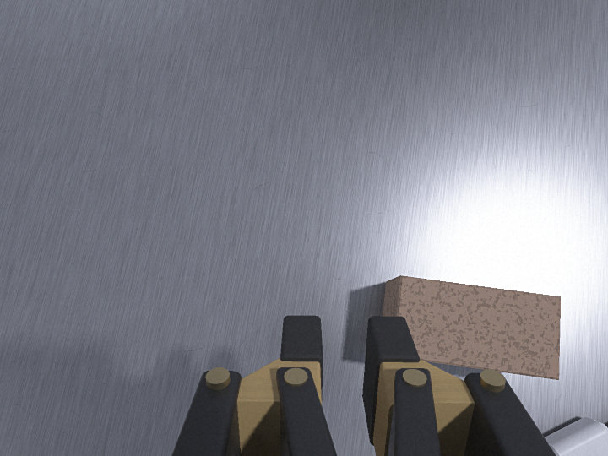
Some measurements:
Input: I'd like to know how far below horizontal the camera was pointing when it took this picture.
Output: 79 degrees
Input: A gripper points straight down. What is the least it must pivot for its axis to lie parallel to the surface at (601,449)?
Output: 90 degrees
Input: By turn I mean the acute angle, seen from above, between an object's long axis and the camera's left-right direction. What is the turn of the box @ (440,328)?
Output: 8 degrees
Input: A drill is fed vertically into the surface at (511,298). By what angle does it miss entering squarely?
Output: 0 degrees
